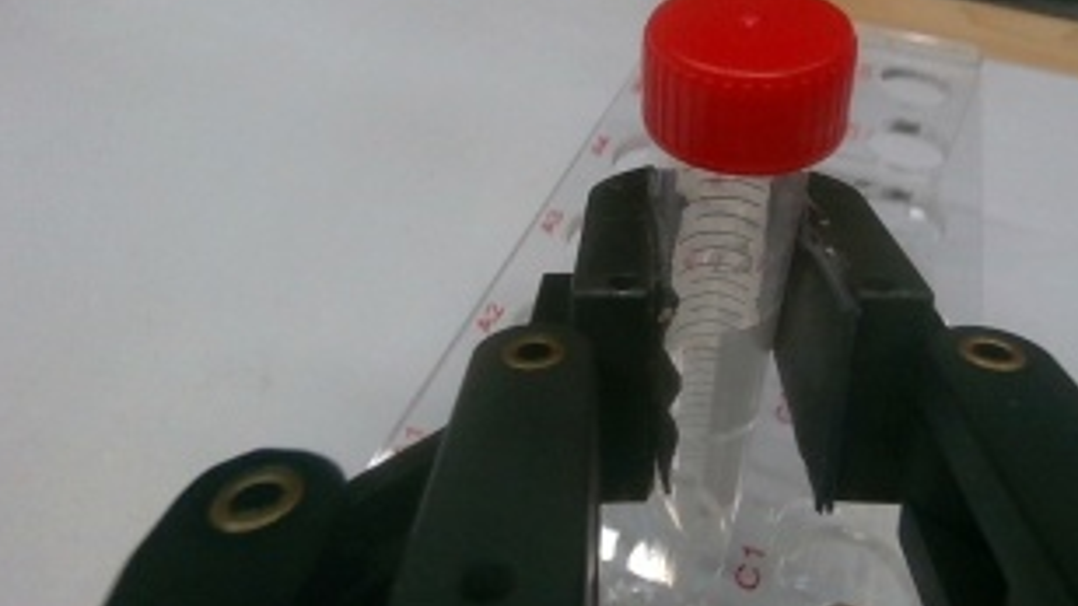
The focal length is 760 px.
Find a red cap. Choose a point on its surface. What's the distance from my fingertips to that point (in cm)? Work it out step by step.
Where the fingertips would meet: at (703, 239), depth ≈ 11.2 cm
Red cap: at (750, 43), depth ≈ 5.9 cm
Ahead = object depth − fingertip depth = 5.9 − 11.2 = -5.3 cm
Right of the fingertips ≈ 0.0 cm
Down from the fingertips ≈ -1.8 cm
Total distance = √(ahead² + right² + down²) = √((-5.3)² + 0.0² + (-1.8)²) = 5.6 cm
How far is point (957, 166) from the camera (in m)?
0.155
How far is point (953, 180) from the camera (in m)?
0.152
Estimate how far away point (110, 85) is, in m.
0.288
